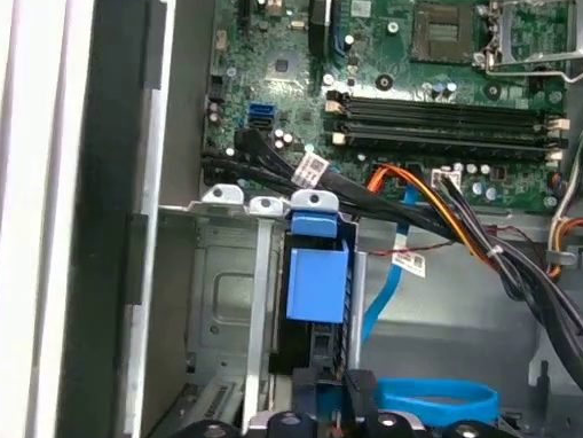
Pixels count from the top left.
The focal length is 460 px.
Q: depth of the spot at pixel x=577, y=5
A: The range from the camera to the spot at pixel x=577, y=5 is 0.285m.
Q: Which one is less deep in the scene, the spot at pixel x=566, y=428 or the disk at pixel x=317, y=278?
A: Measured from the camera, the closer of the spot at pixel x=566, y=428 and the disk at pixel x=317, y=278 is the disk at pixel x=317, y=278.
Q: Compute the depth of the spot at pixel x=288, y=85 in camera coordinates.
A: The distance between the lens and the spot at pixel x=288, y=85 is 0.311m.
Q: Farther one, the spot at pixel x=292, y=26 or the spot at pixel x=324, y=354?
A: In terms of distance to the camera, between the spot at pixel x=292, y=26 and the spot at pixel x=324, y=354 the larger belongs to the spot at pixel x=292, y=26.
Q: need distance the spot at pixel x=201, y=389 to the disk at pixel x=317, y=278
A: A string stretched from the spot at pixel x=201, y=389 to the disk at pixel x=317, y=278 would measure 0.186m.
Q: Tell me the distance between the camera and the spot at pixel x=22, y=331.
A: The photo places the spot at pixel x=22, y=331 at a depth of 0.332m.
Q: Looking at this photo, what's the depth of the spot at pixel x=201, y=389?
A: The spot at pixel x=201, y=389 is at a depth of 0.311m.
